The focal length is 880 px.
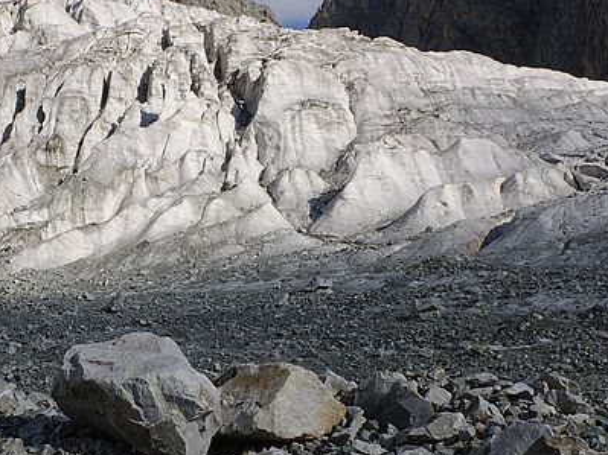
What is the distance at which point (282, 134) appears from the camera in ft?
132

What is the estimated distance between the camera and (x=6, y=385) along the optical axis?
11812 mm

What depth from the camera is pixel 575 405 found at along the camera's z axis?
10.0 meters

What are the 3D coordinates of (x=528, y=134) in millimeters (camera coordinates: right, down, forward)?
(9549, -3974, 39656)

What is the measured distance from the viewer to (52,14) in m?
56.8

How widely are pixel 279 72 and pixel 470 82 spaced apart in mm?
9772

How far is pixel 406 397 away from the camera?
9.62 m

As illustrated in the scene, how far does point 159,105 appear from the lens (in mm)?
42762

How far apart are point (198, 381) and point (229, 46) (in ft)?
131

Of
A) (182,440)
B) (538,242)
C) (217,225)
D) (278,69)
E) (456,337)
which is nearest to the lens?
(182,440)

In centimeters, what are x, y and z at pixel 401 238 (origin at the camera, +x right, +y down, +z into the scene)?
(326, 38, 3061)

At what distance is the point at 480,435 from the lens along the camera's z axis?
352 inches

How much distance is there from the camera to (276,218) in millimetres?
33892

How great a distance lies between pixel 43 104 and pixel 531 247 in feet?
86.0

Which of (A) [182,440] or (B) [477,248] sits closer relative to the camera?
(A) [182,440]

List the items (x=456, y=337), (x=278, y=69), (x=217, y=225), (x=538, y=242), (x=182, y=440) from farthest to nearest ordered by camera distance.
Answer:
(x=278, y=69)
(x=217, y=225)
(x=538, y=242)
(x=456, y=337)
(x=182, y=440)

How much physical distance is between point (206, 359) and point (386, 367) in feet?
10.5

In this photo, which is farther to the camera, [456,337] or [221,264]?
[221,264]

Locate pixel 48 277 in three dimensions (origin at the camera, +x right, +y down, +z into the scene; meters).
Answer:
(-8.92, 1.74, 29.79)

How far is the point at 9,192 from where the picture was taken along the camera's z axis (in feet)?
123

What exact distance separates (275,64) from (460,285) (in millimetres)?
24422

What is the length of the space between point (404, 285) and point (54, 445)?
14748mm
